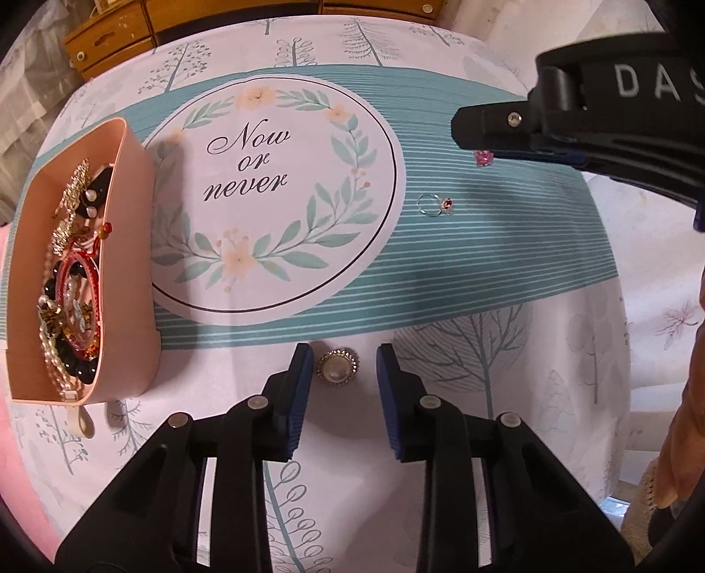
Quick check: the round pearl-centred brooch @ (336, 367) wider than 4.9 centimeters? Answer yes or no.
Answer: No
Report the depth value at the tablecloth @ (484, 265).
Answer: About 153 millimeters
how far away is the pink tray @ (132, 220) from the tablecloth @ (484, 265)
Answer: About 210 millimeters
